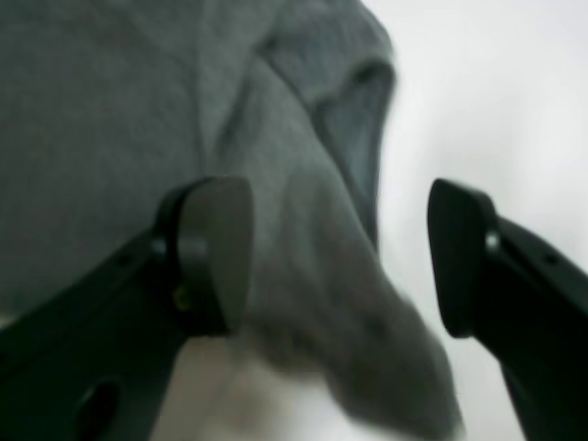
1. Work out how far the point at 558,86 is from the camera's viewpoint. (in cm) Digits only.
19.7
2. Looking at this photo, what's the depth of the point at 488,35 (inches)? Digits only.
8.2
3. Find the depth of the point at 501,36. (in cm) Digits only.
20.7
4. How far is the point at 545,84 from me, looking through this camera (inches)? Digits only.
7.8
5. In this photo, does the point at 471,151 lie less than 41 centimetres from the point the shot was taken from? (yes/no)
Yes.
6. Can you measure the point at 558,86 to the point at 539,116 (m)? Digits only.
0.021
